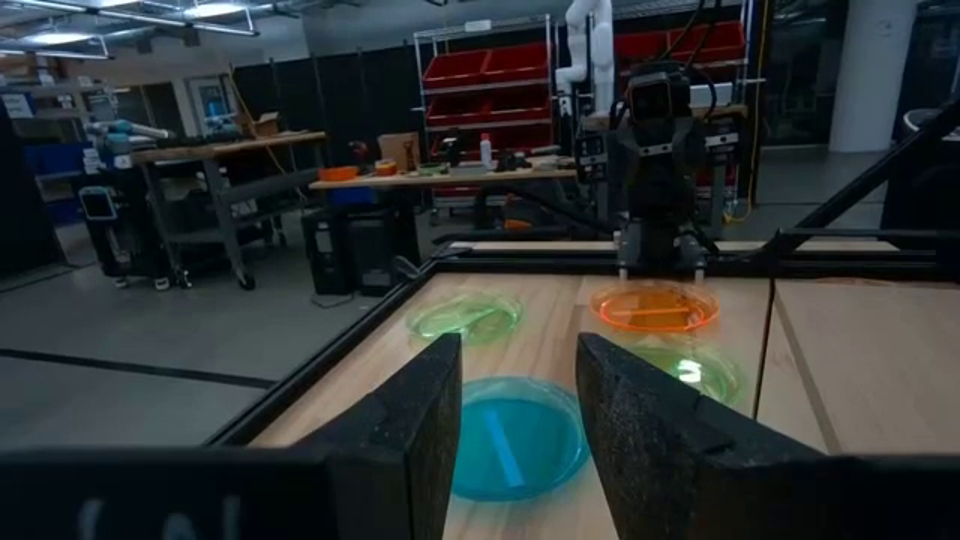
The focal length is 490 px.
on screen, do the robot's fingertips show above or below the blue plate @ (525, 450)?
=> Above.
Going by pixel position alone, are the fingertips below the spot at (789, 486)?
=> No.
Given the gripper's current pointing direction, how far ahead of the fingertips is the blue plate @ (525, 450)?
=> 22.8 centimetres.
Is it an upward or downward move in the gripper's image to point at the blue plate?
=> Down.
